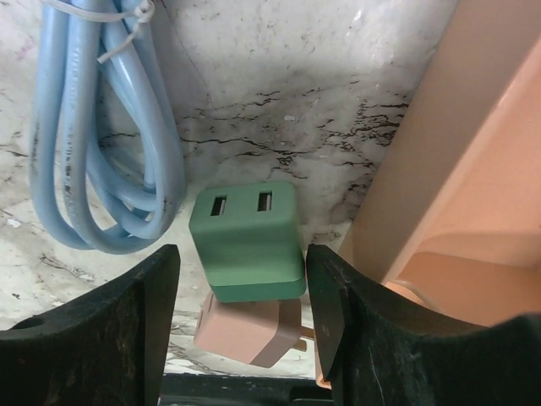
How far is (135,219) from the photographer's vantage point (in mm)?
141

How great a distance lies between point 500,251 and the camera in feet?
0.43

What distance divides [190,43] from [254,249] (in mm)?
72

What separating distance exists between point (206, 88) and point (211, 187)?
1.69 inches

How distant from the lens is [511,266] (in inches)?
5.37

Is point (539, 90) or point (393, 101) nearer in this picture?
point (539, 90)

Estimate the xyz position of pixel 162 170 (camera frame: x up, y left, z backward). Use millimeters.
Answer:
(10, 33, -112)

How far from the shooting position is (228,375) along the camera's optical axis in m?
0.27

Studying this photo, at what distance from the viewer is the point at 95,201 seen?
0.16 meters

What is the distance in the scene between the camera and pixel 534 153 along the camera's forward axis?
0.350ft

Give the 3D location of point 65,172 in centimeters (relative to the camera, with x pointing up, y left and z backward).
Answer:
(0.9, 6.1, -10.7)

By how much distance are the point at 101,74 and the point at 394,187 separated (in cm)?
10.5

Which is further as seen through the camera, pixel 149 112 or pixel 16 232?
pixel 16 232

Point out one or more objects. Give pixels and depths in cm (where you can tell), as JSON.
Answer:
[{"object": "pink plug", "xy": [250, 331], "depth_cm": 17.5}, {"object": "green two-port plug", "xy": [246, 241], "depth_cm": 13.1}, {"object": "orange rack", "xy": [491, 169], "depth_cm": 11.1}, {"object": "looped blue cable", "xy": [102, 127]}]

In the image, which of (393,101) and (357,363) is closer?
(357,363)

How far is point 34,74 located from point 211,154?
66 mm

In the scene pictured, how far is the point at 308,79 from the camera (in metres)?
0.12

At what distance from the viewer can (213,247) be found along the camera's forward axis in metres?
0.13
